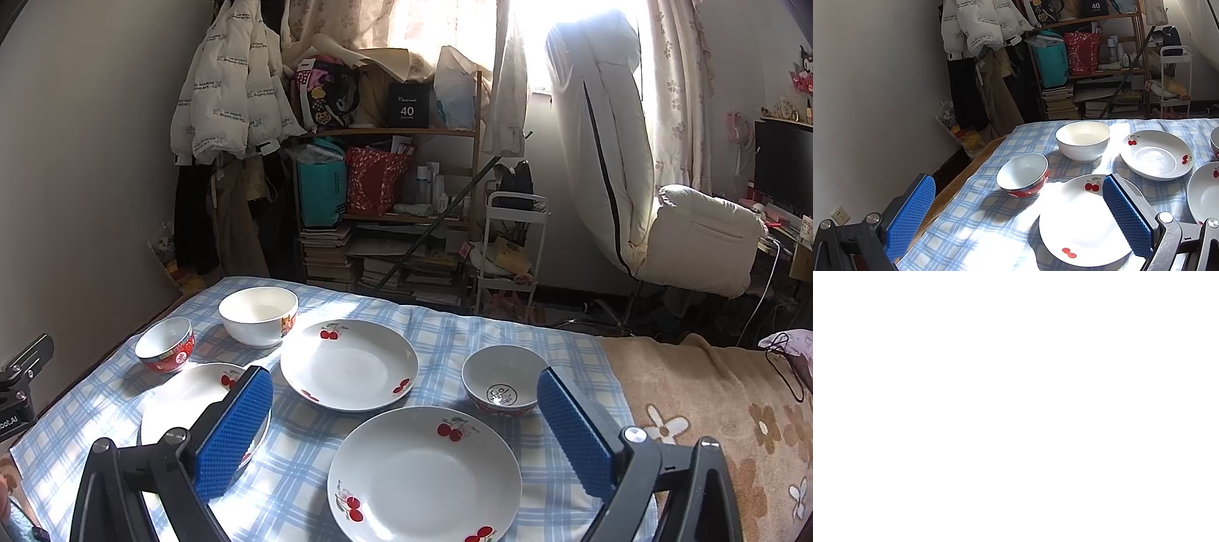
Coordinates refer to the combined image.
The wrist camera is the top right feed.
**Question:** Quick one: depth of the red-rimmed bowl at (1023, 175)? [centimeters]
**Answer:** 44.2

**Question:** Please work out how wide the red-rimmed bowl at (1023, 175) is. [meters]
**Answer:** 0.112

